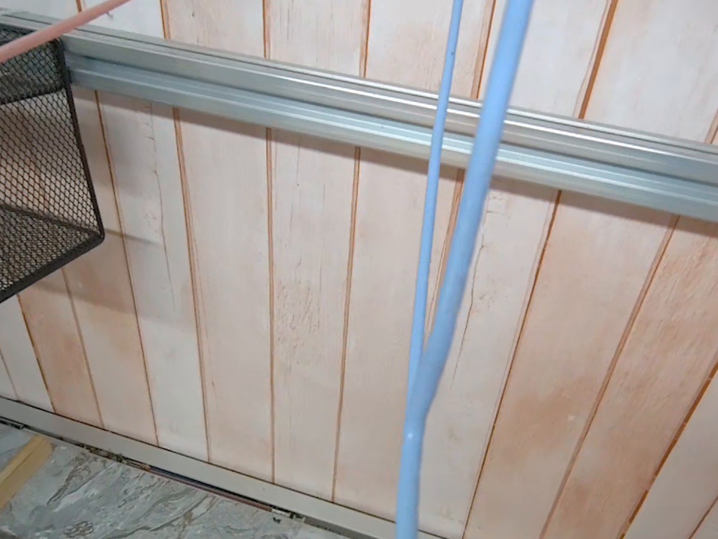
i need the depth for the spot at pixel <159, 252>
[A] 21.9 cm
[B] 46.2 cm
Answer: [B] 46.2 cm
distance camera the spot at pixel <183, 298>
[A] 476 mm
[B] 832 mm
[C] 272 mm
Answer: [A] 476 mm
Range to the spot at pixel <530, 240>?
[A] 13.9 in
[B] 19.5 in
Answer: [A] 13.9 in
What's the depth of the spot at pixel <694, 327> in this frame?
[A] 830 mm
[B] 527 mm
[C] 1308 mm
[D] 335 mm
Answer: [D] 335 mm
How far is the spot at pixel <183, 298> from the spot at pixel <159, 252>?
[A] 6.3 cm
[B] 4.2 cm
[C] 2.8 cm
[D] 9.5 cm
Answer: [B] 4.2 cm
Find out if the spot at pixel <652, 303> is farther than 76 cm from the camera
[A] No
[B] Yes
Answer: [A] No
